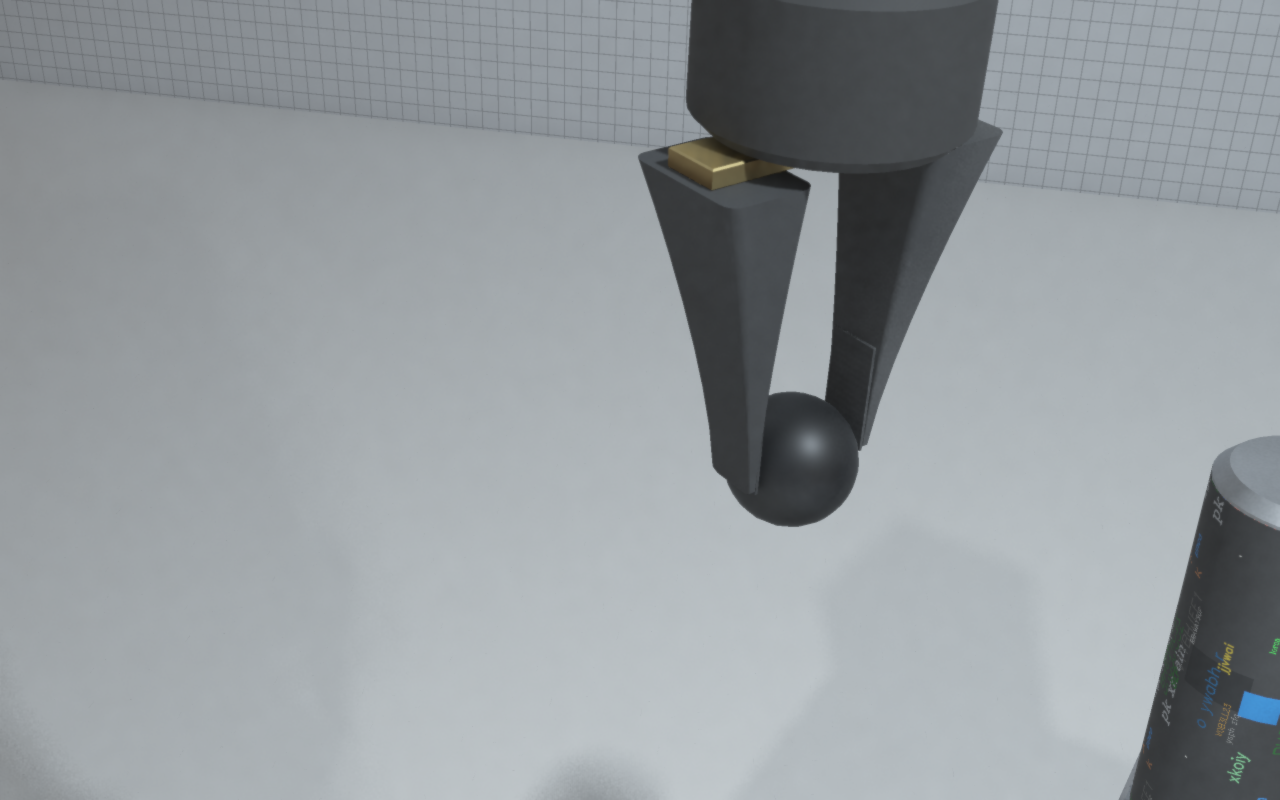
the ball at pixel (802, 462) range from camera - 43 centimeters.
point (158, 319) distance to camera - 283 centimeters.
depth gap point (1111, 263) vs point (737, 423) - 277 centimeters.
